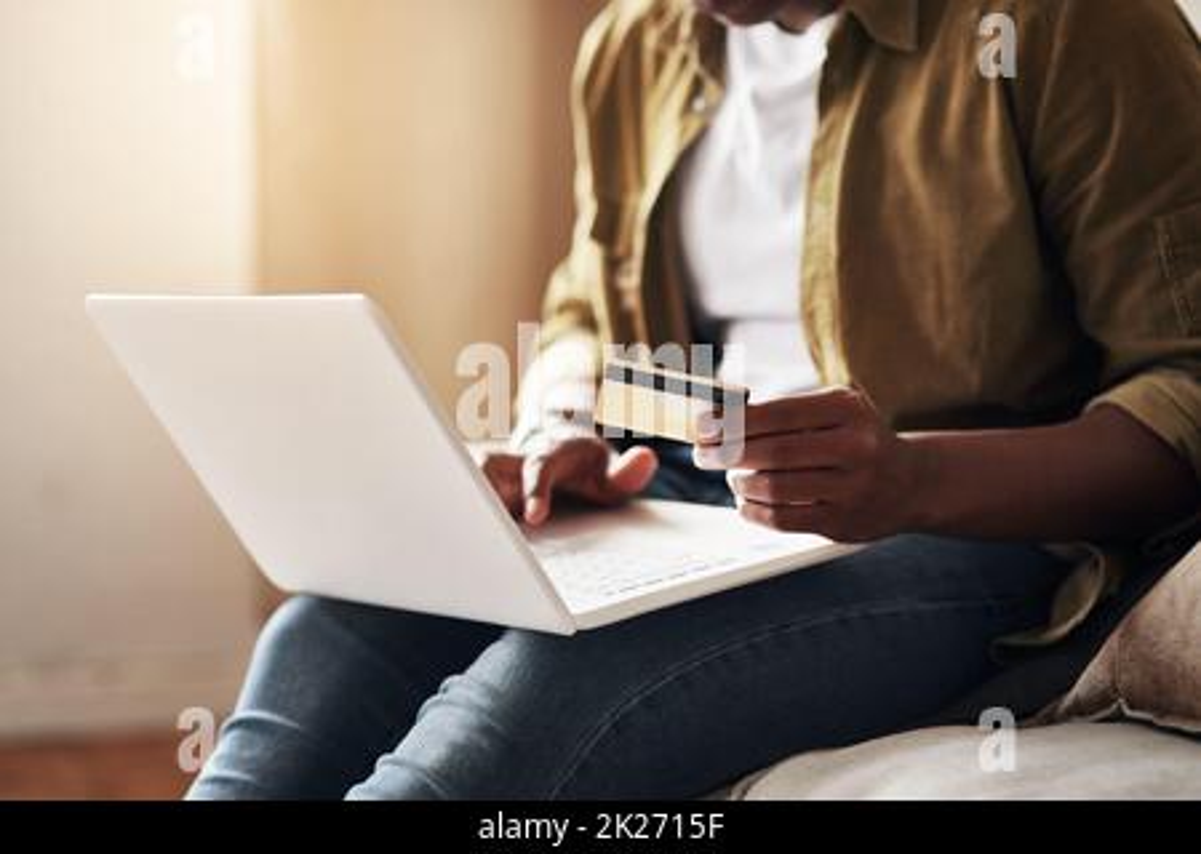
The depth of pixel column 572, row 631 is one hundred thirty centimetres.
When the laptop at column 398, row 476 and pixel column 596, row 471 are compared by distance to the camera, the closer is the laptop at column 398, row 476.
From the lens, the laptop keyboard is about one hundred forty centimetres away.
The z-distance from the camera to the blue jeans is one hundred thirty-four centimetres.
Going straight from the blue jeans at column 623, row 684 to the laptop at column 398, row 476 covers sixteen centimetres.
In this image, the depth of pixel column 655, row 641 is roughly one hundred thirty-six centimetres.
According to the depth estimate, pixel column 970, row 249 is one hundred fifty-four centimetres from the camera.
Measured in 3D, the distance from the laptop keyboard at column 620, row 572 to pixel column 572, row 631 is ten centimetres.
